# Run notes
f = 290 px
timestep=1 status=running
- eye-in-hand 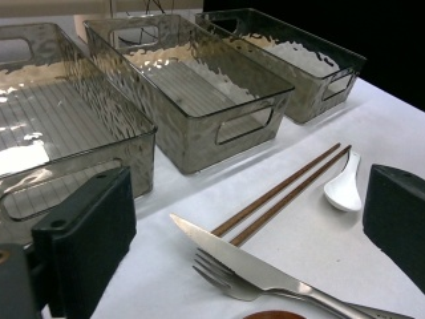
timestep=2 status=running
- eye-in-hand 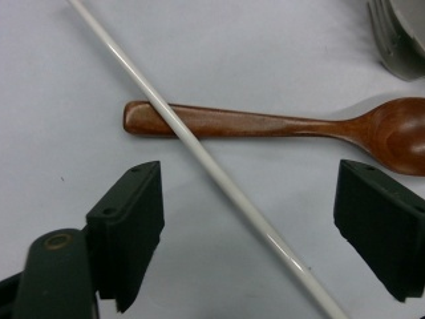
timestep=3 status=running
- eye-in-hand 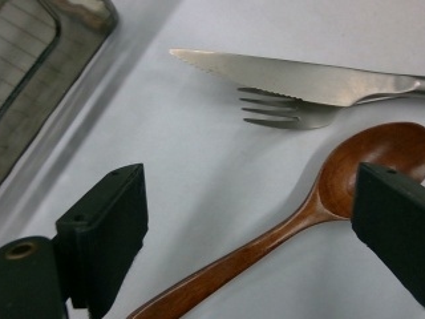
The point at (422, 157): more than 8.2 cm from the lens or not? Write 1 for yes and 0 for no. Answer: 1
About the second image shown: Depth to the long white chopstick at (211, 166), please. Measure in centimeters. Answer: Approx. 14.1 cm.
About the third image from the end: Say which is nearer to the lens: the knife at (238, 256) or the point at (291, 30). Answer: The knife at (238, 256).
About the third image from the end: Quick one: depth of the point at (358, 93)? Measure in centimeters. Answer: Approx. 52.7 cm.
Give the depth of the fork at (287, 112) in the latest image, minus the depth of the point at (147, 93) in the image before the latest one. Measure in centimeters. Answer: 2.1 cm.
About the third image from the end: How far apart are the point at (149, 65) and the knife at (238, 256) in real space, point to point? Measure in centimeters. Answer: Approx. 36.1 cm.
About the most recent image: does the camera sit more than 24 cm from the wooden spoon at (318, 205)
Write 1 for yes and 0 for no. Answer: 0
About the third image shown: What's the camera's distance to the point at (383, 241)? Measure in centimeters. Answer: Approx. 8.2 cm.
